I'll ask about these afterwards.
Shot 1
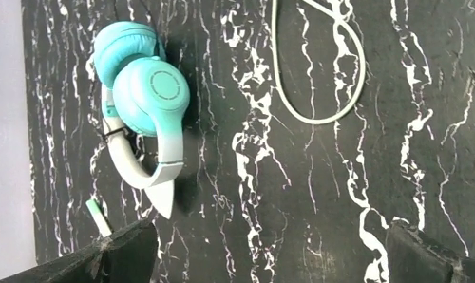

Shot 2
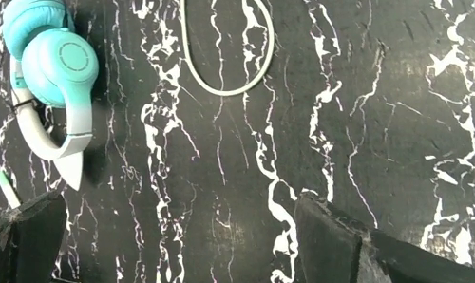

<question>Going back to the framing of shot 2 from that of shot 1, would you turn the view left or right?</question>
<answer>right</answer>
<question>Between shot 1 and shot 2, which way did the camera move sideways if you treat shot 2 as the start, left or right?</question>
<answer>left</answer>
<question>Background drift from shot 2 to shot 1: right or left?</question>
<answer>right</answer>
